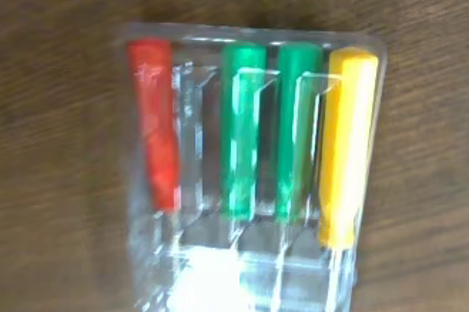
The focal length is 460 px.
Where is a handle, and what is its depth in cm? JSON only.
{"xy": [352, 61], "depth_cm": 11.2}
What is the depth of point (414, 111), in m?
0.137
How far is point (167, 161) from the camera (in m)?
0.139
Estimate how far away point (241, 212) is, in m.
0.144
